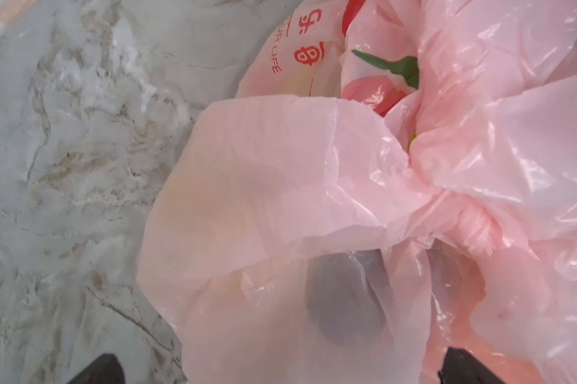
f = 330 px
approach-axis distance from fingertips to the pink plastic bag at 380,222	0.03m.
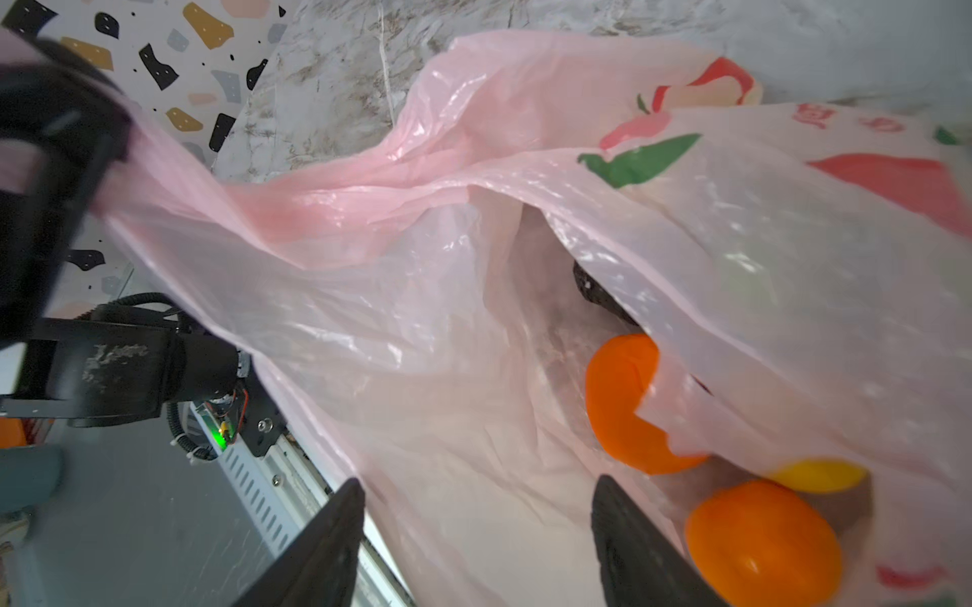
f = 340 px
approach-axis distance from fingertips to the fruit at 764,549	0.03m.
